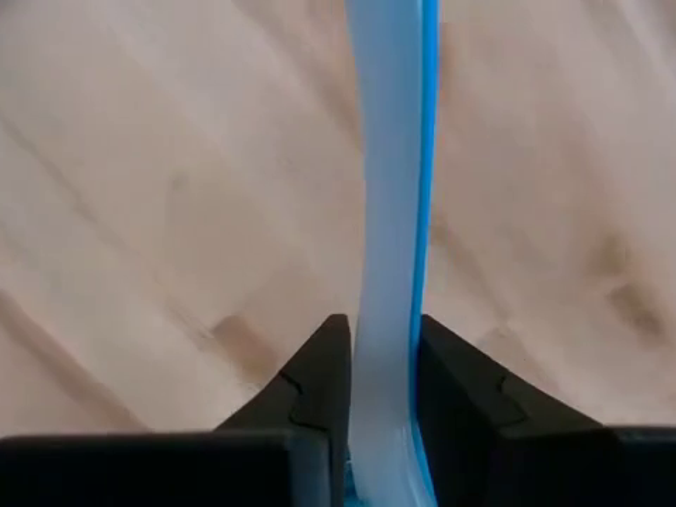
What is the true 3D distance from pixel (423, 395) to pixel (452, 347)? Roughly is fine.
The vector from pixel (423, 395) to pixel (452, 347) has a length of 1 centimeter.

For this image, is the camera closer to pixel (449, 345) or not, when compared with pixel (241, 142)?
Yes

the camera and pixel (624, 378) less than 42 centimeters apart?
Yes

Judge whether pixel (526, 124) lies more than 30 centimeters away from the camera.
No

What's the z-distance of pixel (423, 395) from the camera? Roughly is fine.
Measured from the camera, pixel (423, 395) is 9 centimeters away.

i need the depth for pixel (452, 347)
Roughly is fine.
Pixel (452, 347) is at a depth of 9 centimeters.

